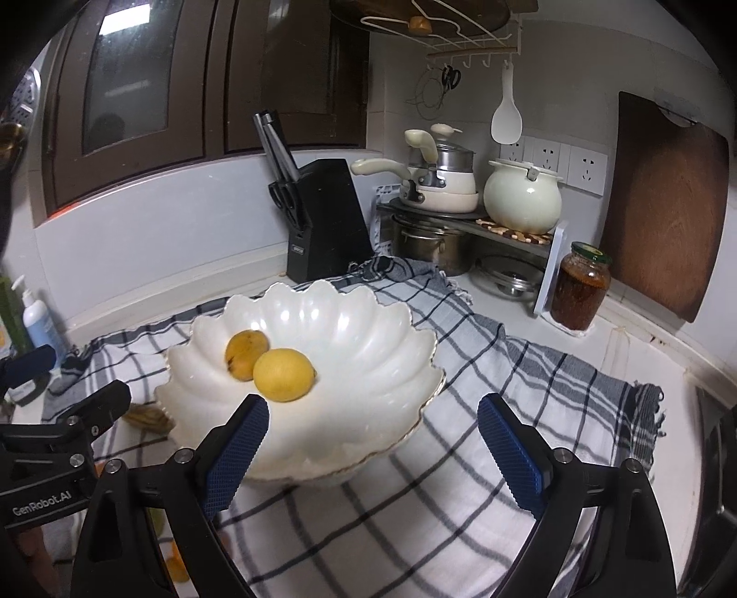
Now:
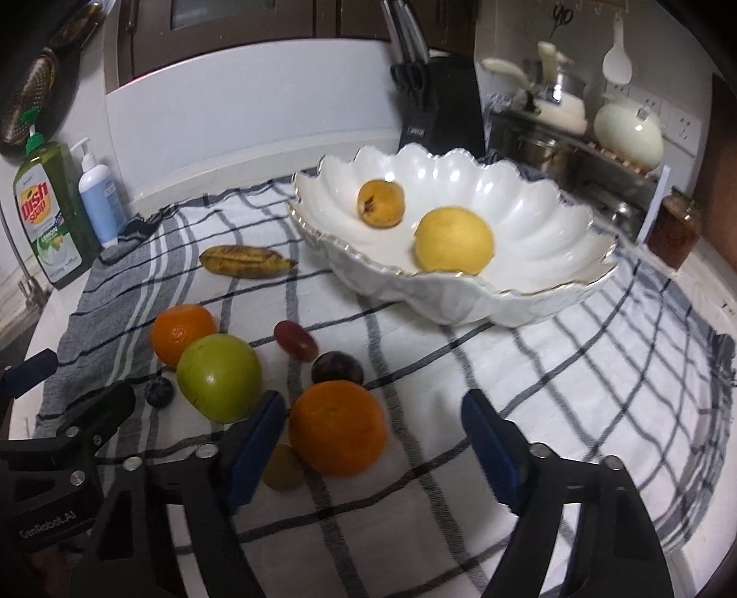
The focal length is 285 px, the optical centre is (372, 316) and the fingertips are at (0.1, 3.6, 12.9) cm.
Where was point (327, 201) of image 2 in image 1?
[199, 364]
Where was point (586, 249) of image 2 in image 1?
[422, 384]
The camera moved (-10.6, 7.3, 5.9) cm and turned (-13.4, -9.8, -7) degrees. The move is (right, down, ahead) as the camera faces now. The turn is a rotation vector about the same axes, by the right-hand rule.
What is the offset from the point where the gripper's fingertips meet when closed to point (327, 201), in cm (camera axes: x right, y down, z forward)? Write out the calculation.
In image 1: (199, 364)
Lens distortion: too large to triangulate
Estimated depth ≈ 25.4 cm
Right of the camera ≈ -4.3 cm
Down from the camera ≈ -11.0 cm
Offset = (right, down, depth) − fingertips = (-4.3, -11.0, 25.4) − (0.1, 3.6, 12.9) = (-4.4, -14.6, 12.5) cm
Would closing now pinch that exact spot? no
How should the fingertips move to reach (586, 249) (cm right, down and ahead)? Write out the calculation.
In image 1: (422, 384)
Lens distortion: too large to triangulate
Estimated depth ≈ 19.8 cm
Right of the camera ≈ 19.2 cm
Down from the camera ≈ -6.1 cm
Offset = (right, down, depth) − fingertips = (19.2, -6.1, 19.8) − (0.1, 3.6, 12.9) = (19.1, -9.7, 6.9) cm
Would closing now pinch that exact spot? no
